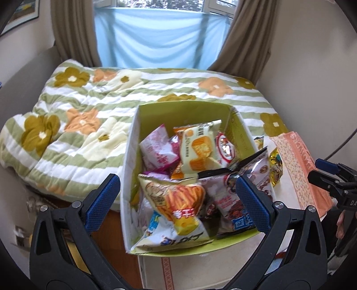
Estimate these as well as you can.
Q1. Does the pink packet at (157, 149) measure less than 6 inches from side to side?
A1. yes

